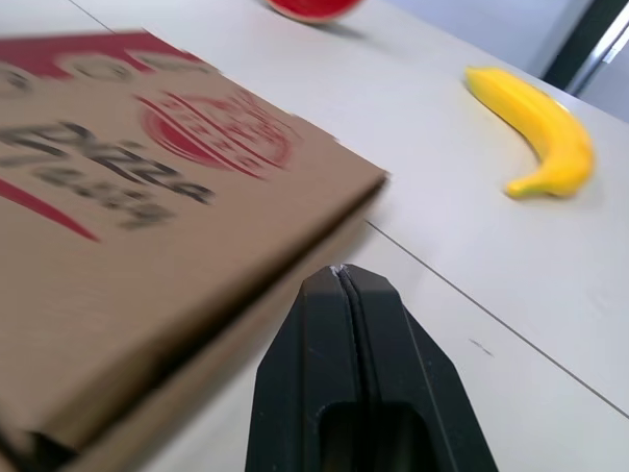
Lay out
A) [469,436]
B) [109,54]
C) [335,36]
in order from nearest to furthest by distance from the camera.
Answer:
[469,436], [109,54], [335,36]

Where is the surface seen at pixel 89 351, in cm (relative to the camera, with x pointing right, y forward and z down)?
(-5.4, 9.6, 2.7)

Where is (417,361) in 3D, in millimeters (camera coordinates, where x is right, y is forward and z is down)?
(16, 64, 20)

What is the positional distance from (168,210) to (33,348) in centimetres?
6.3

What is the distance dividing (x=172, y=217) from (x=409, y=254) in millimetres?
136

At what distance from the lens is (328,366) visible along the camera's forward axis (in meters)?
0.062

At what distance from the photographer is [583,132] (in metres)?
0.332

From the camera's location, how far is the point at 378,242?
0.759 ft

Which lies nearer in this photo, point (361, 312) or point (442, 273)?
point (361, 312)

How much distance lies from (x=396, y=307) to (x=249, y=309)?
79 mm

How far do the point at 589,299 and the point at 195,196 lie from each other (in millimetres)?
229

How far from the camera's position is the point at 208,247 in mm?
136

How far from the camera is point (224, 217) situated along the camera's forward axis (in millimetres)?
151

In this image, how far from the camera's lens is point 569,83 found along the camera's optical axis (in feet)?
2.127

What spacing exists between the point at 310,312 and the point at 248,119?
0.541ft

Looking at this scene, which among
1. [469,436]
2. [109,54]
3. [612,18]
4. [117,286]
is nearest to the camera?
[469,436]

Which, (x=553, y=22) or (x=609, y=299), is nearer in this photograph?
(x=609, y=299)

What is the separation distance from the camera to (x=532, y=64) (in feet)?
2.243

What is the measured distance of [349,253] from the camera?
0.219 metres

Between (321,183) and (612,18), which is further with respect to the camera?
(612,18)

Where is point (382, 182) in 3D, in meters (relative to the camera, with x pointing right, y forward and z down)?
(0.037, 0.221, -0.029)

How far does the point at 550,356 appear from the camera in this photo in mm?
203

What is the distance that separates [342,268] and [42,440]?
75 millimetres
